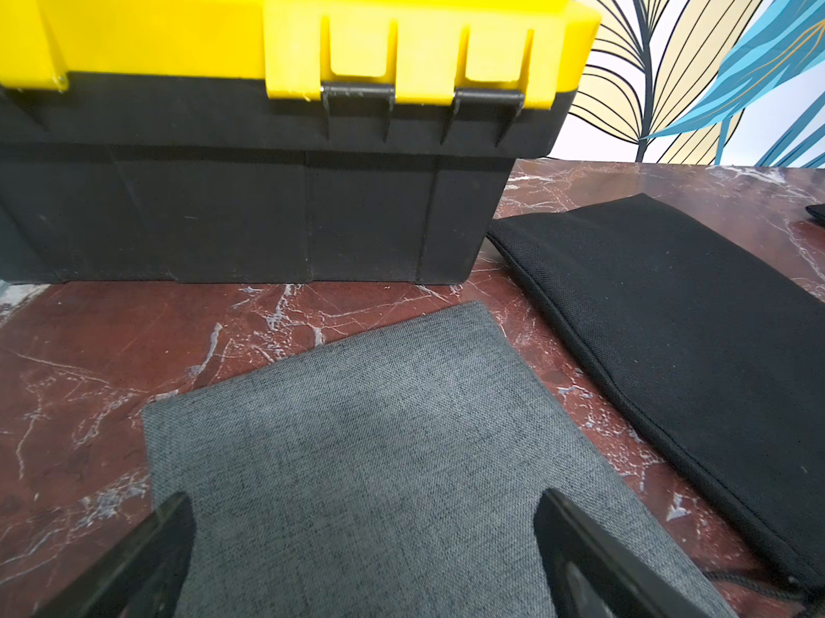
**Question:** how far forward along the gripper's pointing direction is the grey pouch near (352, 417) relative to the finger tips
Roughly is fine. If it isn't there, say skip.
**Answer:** Depth-wise, along the approach, the grey pouch near (352, 417) lies in front of the fingers by 8 centimeters.

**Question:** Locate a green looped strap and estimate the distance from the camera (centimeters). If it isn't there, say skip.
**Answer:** skip

